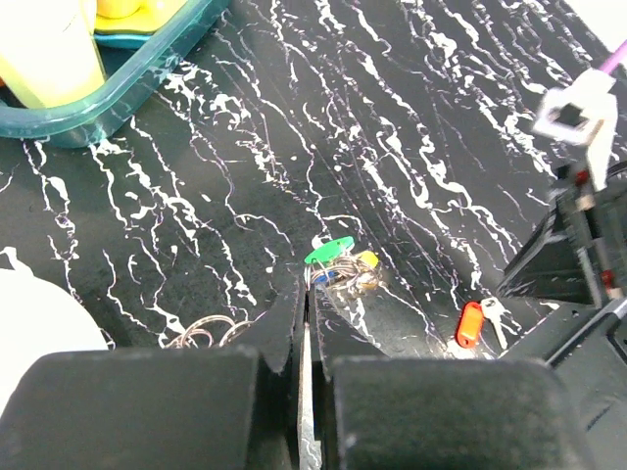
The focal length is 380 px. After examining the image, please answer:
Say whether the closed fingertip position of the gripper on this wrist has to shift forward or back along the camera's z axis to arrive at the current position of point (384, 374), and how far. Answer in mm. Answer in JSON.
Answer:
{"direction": "back", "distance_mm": 108}

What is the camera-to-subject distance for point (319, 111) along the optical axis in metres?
0.436

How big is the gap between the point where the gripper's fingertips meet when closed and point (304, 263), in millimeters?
226

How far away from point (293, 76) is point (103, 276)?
0.296m

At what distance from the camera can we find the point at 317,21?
0.480 meters

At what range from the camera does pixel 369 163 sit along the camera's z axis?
42.7cm

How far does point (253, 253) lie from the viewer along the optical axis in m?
0.368

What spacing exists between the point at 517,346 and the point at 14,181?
1.694 ft

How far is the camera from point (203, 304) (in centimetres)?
34.4

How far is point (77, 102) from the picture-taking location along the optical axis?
11.46 inches

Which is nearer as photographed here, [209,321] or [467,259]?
[209,321]

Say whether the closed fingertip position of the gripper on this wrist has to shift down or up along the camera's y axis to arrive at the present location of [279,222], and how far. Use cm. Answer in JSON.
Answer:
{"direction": "up", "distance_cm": 3.5}

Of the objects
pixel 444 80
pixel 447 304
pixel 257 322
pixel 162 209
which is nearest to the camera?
pixel 257 322

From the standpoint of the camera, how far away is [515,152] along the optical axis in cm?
47.5

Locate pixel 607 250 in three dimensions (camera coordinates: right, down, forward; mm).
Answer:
(208, 8, 268)

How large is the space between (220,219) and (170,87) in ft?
0.530

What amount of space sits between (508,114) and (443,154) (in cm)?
12.6

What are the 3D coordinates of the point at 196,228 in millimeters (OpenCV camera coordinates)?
(-113, -9, 364)

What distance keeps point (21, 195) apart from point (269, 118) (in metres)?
0.248

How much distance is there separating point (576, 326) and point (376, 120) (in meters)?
0.322

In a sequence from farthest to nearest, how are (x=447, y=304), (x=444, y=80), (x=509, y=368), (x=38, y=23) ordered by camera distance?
1. (x=444, y=80)
2. (x=447, y=304)
3. (x=38, y=23)
4. (x=509, y=368)

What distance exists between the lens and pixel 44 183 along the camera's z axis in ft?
1.147

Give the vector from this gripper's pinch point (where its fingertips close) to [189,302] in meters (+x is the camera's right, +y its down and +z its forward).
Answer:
(-0.110, 0.038, 0.193)

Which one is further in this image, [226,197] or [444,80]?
[444,80]

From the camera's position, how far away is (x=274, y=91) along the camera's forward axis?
0.432 m

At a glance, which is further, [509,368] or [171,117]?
[171,117]

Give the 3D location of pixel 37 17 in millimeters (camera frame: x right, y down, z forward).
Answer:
(-200, -160, 273)
